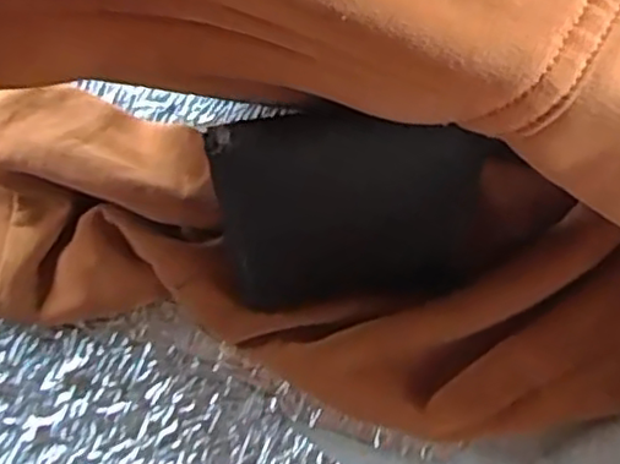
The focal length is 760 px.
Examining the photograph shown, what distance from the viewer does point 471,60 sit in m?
0.184

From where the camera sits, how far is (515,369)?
0.303 m

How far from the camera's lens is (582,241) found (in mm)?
302

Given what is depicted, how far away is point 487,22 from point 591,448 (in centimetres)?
19.9

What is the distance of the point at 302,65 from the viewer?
0.672 ft

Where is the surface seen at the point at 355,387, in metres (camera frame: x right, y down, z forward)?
(0.019, 0.062, 0.309)

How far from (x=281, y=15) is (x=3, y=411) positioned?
0.227 m

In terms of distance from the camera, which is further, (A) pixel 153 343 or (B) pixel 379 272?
(A) pixel 153 343

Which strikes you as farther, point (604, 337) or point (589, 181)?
point (604, 337)

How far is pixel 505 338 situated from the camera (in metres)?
0.307

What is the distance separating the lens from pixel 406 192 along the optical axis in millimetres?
259

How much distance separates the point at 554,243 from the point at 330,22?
163 millimetres

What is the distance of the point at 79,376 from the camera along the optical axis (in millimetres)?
333

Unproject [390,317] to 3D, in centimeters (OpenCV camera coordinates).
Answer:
(3.3, 3.5, 31.3)

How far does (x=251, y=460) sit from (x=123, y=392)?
2.43 inches

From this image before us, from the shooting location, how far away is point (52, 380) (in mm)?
333

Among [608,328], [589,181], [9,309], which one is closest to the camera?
[589,181]

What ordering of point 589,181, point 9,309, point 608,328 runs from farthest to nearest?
point 9,309
point 608,328
point 589,181

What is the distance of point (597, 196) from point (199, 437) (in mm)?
192

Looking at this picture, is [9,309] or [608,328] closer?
[608,328]

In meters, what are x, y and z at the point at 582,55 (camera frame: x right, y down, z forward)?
(0.069, -0.044, 0.188)

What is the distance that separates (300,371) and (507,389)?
3.26 inches

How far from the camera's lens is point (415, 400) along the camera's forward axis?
0.307 metres
